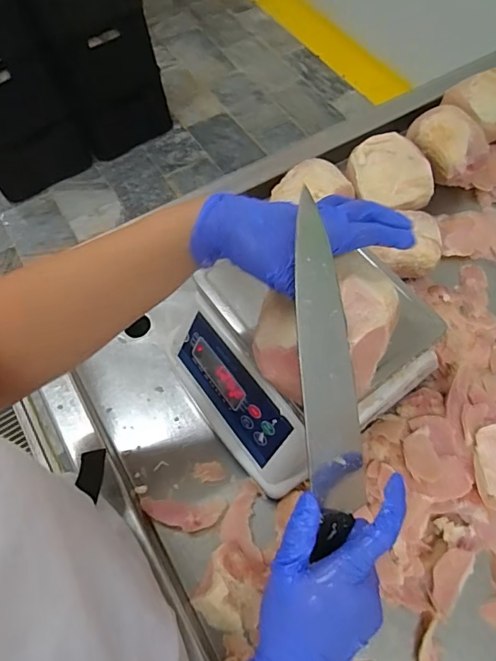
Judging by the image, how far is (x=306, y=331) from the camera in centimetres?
31.9

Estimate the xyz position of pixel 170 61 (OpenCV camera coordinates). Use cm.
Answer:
(-36.2, -127.1, 220.5)

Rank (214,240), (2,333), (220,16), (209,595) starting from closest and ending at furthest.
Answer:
(214,240) < (2,333) < (209,595) < (220,16)

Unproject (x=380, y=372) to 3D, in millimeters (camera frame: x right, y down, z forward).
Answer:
(124, 39, 434)

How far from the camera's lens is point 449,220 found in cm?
69.3

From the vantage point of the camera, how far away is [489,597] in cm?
47.4

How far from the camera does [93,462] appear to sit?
1.554ft

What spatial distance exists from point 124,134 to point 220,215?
1794 mm

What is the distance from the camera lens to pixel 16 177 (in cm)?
191.0

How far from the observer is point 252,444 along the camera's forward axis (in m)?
0.50

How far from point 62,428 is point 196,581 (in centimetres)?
21.3

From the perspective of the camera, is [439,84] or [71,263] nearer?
[71,263]

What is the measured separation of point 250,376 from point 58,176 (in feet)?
5.80

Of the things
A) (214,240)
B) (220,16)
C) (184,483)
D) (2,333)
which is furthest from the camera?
(220,16)

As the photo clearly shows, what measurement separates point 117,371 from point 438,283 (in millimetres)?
448

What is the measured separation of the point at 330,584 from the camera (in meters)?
0.33

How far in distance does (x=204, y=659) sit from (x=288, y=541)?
0.18m

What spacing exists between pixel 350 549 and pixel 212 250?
0.758ft

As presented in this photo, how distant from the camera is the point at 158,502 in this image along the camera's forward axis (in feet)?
1.71

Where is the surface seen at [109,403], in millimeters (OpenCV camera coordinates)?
(-168, 88, 591)

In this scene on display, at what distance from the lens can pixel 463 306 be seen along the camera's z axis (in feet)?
2.04

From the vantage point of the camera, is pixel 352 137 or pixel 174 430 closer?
pixel 174 430
